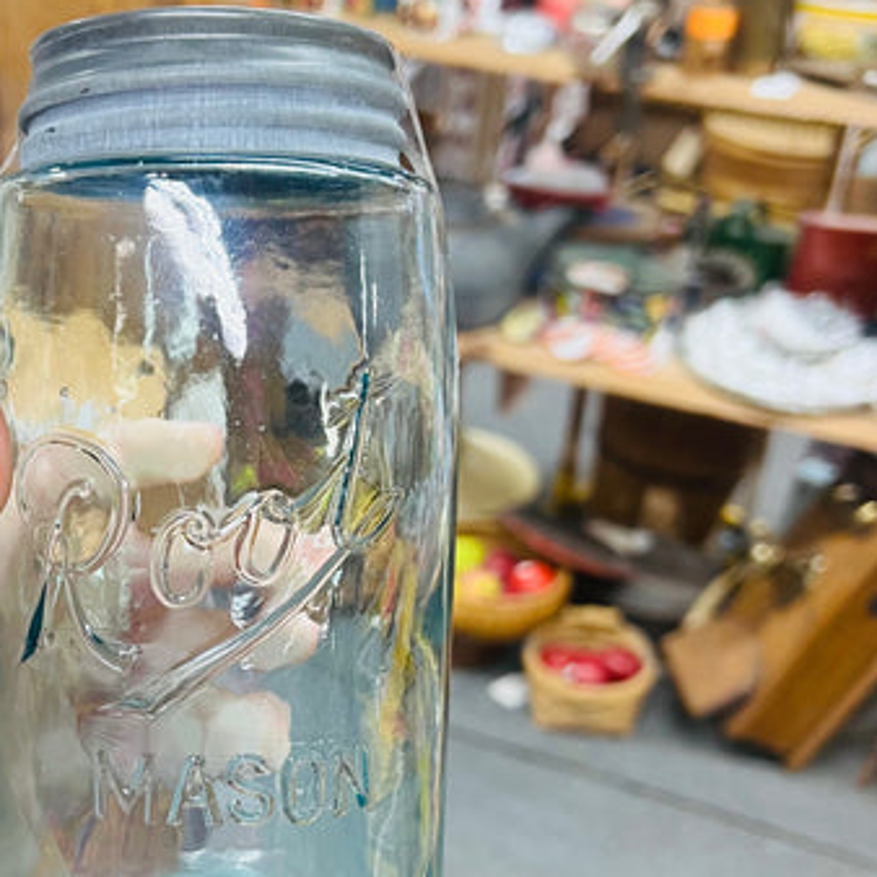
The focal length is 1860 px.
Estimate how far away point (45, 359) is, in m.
0.432
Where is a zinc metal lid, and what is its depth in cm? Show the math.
Pixel: (216, 89)
Endpoints: (29, 89), (408, 94)
Size in the image = sqrt((408 - 29)^2 + (94 - 89)^2) = 379 px
True size: about 7.9 cm
Depth = focal length * true size / size in the image = 1860 * 7.9 / 379 = 38.8 cm
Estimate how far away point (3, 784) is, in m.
0.455
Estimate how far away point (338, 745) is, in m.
0.441
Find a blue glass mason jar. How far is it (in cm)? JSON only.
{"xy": [211, 538], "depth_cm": 43.4}
